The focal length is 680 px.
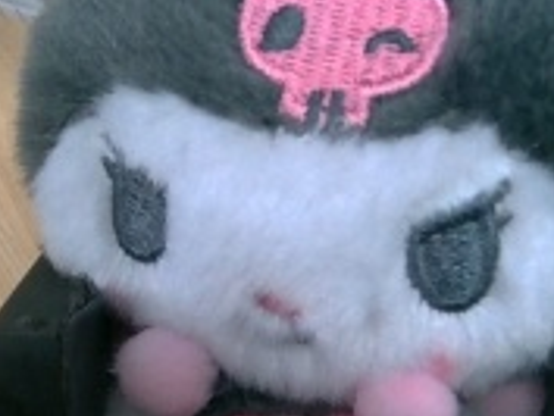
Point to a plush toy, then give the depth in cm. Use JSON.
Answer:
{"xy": [320, 220], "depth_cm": 6.7}

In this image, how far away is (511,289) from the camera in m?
0.070

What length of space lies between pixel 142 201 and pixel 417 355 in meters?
0.033

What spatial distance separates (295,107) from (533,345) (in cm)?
3.6

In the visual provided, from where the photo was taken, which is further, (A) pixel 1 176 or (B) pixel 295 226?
(A) pixel 1 176

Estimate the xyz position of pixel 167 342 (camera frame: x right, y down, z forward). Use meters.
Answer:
(-0.012, 0.015, 0.075)

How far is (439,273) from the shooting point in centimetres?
6.9

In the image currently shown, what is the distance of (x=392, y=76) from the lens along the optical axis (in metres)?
0.065

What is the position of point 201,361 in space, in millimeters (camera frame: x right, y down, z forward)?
(-8, 17, 75)

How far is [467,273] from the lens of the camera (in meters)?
0.069

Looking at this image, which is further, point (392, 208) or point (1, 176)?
point (1, 176)

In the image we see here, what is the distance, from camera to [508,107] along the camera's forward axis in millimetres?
65

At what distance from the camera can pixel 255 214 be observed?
68 mm

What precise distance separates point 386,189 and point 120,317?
1.37 inches

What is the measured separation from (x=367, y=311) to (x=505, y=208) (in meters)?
0.017

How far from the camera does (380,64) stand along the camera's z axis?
65mm

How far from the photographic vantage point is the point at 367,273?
0.224 feet
